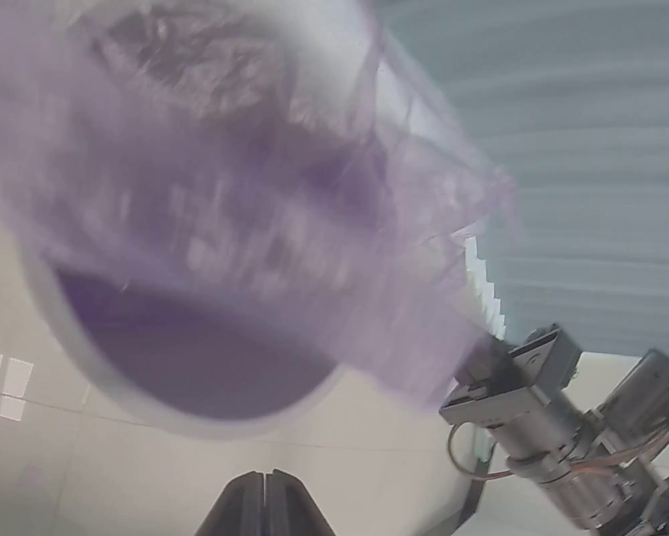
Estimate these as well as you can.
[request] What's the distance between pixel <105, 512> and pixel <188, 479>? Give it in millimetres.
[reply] 119
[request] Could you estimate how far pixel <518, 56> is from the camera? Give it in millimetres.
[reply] 622
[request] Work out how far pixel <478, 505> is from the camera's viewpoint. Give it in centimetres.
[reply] 178.2
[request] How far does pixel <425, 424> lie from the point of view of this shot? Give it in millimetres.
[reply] 1118
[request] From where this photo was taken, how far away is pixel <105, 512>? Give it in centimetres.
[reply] 27.4
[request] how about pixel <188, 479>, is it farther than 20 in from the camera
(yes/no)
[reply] No.
